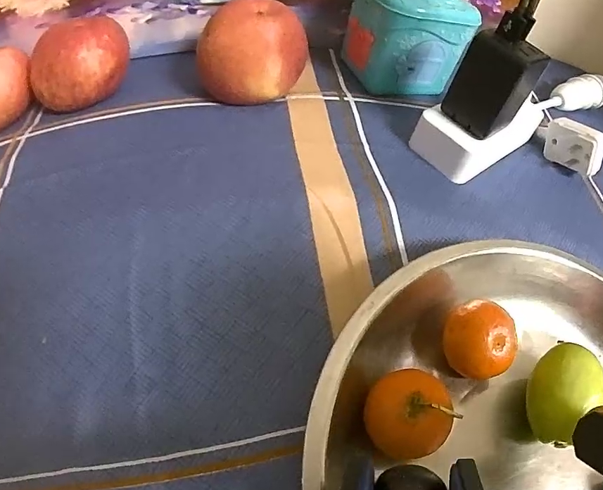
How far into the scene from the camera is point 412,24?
267 mm

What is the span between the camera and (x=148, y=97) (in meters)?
0.29

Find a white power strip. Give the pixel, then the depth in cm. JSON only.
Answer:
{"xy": [473, 141], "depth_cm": 25.7}

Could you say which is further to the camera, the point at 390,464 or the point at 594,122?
the point at 594,122

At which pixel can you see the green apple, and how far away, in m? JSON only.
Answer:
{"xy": [564, 391], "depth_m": 0.152}

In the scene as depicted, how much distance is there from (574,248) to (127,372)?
0.28 metres

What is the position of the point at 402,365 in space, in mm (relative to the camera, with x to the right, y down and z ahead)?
(45, 54, 184)

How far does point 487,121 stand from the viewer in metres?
0.24

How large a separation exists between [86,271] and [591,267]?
0.881 ft

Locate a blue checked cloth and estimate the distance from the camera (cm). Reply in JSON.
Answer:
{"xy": [117, 282], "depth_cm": 19.9}

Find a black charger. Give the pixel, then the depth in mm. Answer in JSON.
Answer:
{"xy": [490, 82], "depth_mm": 228}

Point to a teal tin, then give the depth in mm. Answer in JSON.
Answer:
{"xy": [410, 33], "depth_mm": 274}

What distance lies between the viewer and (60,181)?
9.33 inches

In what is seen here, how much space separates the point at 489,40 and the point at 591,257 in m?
0.16

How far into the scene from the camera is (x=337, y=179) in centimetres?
24.8

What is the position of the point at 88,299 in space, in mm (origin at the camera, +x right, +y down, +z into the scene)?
(-105, 20, 193)

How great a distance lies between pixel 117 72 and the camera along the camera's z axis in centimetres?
27.8

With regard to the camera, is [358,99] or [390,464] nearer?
[390,464]

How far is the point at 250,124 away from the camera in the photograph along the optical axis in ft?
0.91

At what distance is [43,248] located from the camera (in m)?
0.21

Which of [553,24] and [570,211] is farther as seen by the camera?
[553,24]

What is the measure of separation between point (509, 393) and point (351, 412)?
8.8 cm
